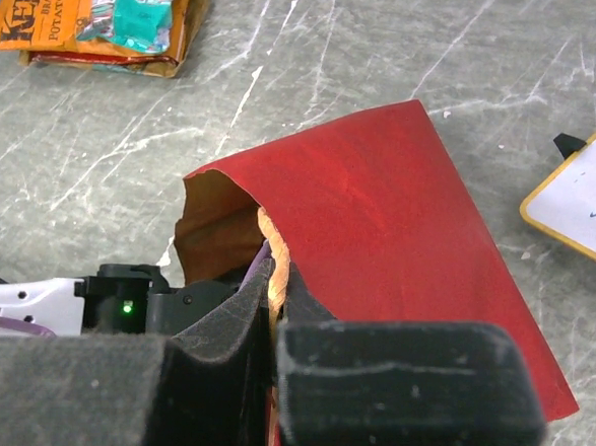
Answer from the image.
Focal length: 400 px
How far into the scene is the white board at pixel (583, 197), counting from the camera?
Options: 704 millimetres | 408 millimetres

408 millimetres

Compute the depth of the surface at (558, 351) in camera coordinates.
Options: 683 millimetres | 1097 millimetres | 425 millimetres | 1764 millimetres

425 millimetres

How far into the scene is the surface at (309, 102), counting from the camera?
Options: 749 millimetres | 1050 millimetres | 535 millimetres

535 millimetres

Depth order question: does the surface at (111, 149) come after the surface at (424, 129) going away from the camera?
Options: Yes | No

Yes

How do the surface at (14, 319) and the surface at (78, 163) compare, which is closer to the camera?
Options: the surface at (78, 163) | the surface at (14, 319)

the surface at (14, 319)

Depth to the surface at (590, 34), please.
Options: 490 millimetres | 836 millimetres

490 millimetres

